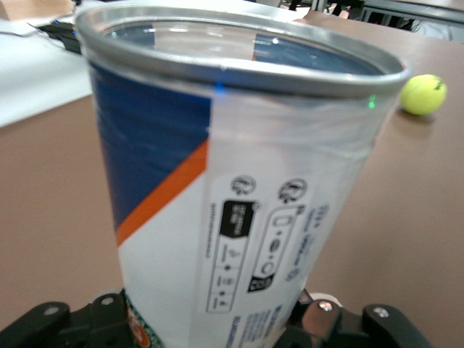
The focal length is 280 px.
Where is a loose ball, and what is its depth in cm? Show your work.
Position in the image: (423, 93)
Opposite edges: (423, 75), (423, 114)
Size in the image = 114 − 75 = 39 px
Physical size ≈ 6.6 cm
Depth = focal length × physical size / size in the image = 280 × 6.6 / 39 = 47.4 cm
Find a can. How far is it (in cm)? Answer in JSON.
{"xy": [232, 196], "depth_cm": 7.2}
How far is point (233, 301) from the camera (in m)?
0.090
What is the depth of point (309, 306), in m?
0.111
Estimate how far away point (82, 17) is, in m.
0.080
